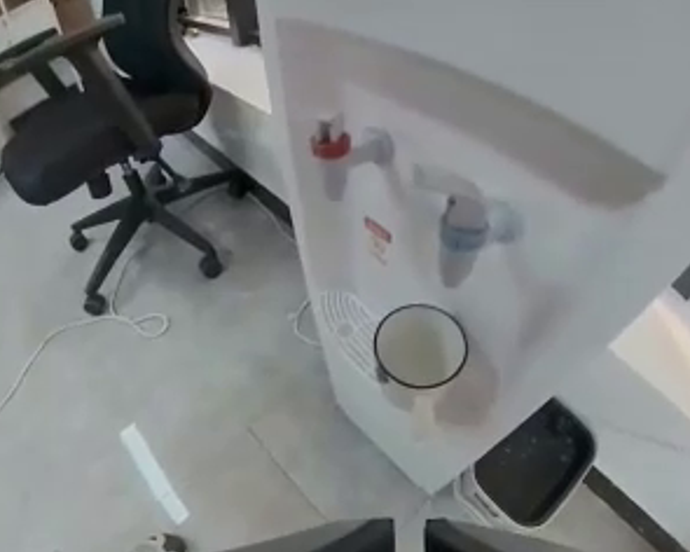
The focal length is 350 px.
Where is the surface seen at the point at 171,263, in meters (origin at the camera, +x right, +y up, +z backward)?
(-0.569, 0.054, -1.157)

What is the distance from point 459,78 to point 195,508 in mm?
878

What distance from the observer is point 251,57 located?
128.3cm

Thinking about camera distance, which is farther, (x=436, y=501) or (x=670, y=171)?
(x=436, y=501)

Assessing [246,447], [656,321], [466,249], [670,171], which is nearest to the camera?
[670,171]

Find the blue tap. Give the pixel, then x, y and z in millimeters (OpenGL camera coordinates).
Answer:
[466, 232], at (59, 23, -168)

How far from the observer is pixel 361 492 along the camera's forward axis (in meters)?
0.664

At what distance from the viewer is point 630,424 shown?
443 mm

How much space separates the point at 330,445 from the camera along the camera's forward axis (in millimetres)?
741

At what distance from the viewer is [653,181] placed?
100mm

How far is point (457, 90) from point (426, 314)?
0.183 m

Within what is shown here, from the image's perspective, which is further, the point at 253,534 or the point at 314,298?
the point at 253,534

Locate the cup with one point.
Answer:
(419, 354)

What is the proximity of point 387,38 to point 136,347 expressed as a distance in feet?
3.457

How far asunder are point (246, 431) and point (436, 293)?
2.239 feet

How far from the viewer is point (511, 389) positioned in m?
0.246

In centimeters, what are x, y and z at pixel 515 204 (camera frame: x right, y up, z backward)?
(8.6, 4.0, -17.0)

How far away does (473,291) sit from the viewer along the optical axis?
0.233 meters

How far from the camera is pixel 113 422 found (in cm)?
81.9
